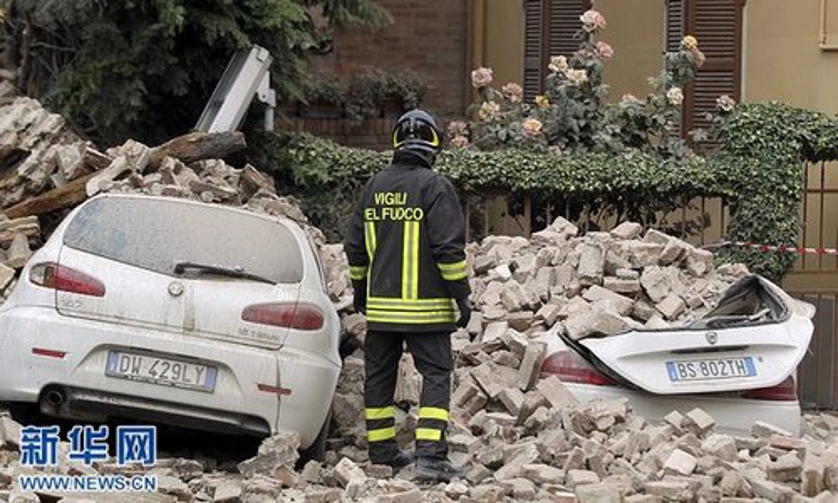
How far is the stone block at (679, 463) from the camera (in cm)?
1445.3
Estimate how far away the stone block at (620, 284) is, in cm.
1885.9
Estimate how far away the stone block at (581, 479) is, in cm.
1408.6
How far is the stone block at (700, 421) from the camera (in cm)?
1573.4
